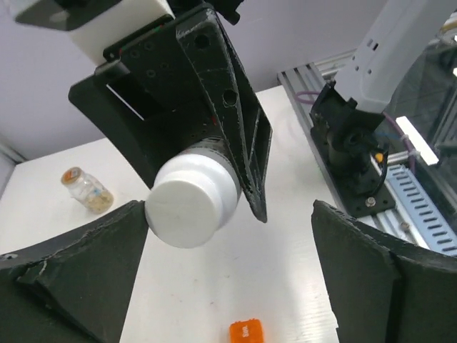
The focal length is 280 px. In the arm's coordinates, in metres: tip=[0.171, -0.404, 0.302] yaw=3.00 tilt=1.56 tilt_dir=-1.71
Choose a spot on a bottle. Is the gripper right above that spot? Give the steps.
Bottle: at (193, 199)
Where the gripper would land: (228, 208)
Error right in the picture ≈ -0.015 m
Error up in the picture ≈ -0.003 m
Picture right, in the arm's axes = (cos(yaw), sin(yaw)) = (cos(3.00), sin(3.00)) = (-0.990, 0.141)
Picture up, in the arm's axes = (-sin(yaw), cos(yaw)) = (-0.141, -0.990)
Move = error right × picture right + error up × picture up = -0.015 × (-0.990, 0.141) + (-0.003) × (-0.141, -0.990) = (0.015, 0.001) m
Goal = tip + move = (0.171, -0.404) + (0.015, 0.001) = (0.186, -0.403) m
Length of the move = √(0.015² + 0.001²) = 0.015 m
Lined up (within 0.02 m)? 0.015 < 0.02, so yes
